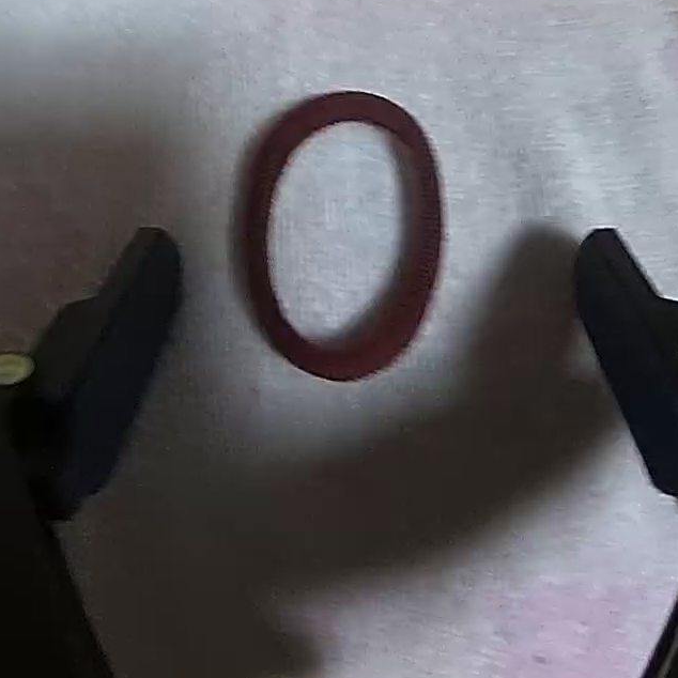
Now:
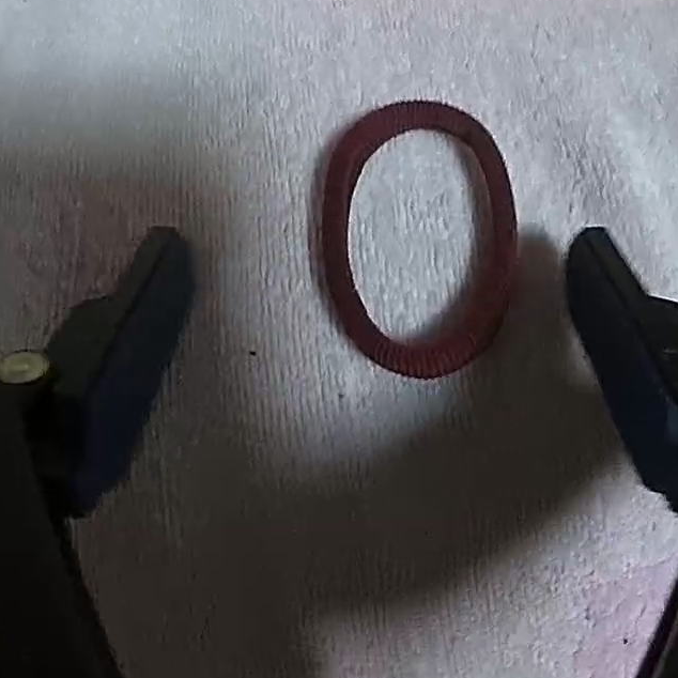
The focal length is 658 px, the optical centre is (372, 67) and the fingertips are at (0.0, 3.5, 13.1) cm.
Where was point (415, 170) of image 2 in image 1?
[346, 164]
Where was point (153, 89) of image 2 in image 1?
[91, 68]
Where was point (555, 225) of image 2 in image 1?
[487, 229]
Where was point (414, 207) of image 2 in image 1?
[341, 202]
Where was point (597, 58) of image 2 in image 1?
[547, 57]
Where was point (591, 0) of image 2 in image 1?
out of view
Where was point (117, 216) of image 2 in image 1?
[47, 198]
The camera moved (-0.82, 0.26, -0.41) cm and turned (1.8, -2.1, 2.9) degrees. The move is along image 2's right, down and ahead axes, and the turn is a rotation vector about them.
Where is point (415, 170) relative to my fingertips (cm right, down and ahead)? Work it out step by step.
In image 1: (346, 164)
Lens distortion: small
Corrected for the turn = (346, 164) rotated by (-1.8, 2.1, -2.9) degrees = (376, 186)
Shift in x = 376 - 415 = -39 px
Pixels from centre = 376 - 372 = 4 px
Depth = (focal length * move right - pixels from centre * move ahead) / shift = (658 * (-0.82) - 4 * (-0.41)) / (-39) = (-539.56 - (-1.64)) / (-39) = -537.92 / (-39) = 13.8 cm
Right of the camera = (x - centre x) * depth / focal length = (415 - 372) * 13.8 / 658 = 0.9 cm
Down from the camera = (y - centre y) * depth / focal length = (170 - 67) * 13.8 / 658 = 2.2 cm
From the fingertips = (right, down, depth) - fingertips = (0.9, 2.2, 13.8) - (0.0, 3.5, 13.1) = (0.9, -1.3, 0.7) cm
Is that point where the fingertips would close? maybe
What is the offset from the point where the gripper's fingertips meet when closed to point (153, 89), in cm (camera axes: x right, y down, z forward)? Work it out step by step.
In image 1: (91, 68)
Lens distortion: too large to triangulate
Depth by eye: about 14.9 cm
Right of the camera: about -5.2 cm
Down from the camera: about 0.5 cm
From the fingertips = (right, down, depth) - fingertips = (-5.2, 0.5, 14.9) - (0.0, 3.5, 13.1) = (-5.2, -3.0, 1.8) cm
Is that point where the fingertips would close? no
